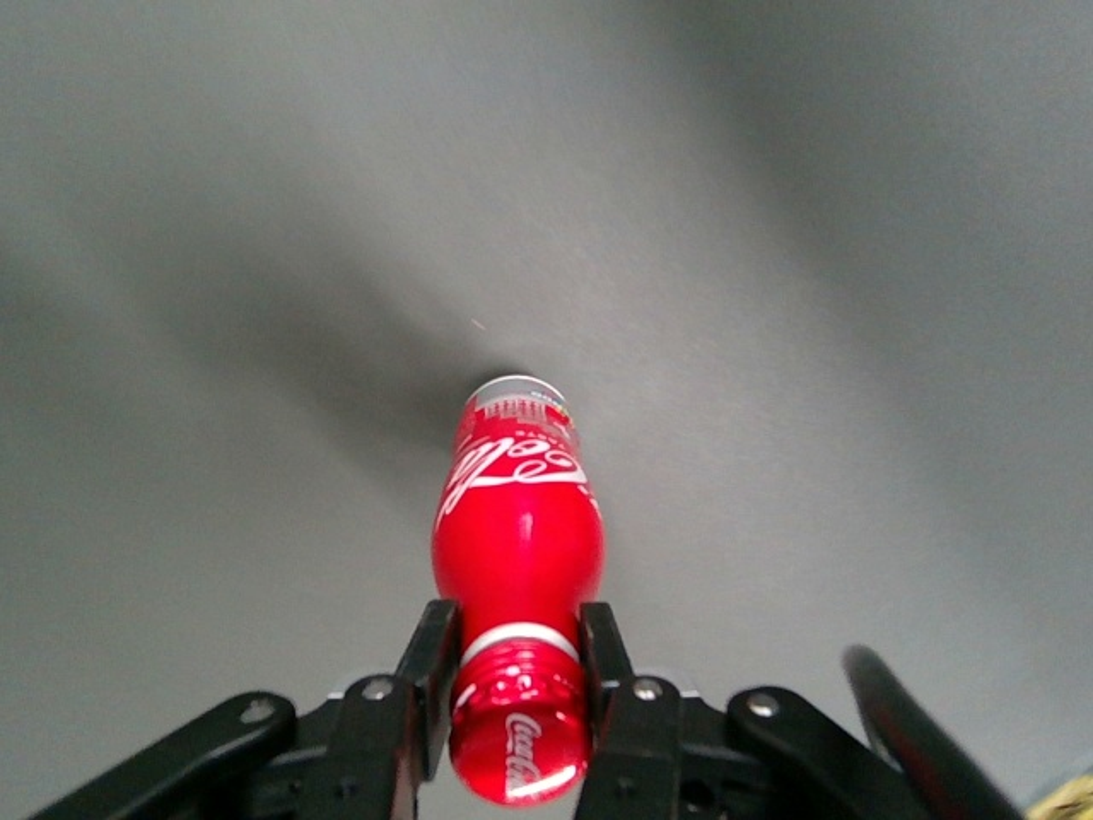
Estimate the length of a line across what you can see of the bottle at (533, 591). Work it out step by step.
True size ≈ 4.0 cm
Edges: (439, 591), (595, 591)
Apparent size = 595 − 439 = 156 px
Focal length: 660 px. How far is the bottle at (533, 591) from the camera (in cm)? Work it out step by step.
Distance from the camera = focal length × true size / apparent size = 660 × 4.0 / 156 = 16.9 cm
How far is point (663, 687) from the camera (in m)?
0.108
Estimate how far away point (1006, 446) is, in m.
0.345
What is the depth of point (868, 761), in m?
0.089
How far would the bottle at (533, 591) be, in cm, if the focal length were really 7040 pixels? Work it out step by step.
Distance from the camera = focal length × true size / apparent size = 7040 × 4.0 / 156 = 180.5 cm
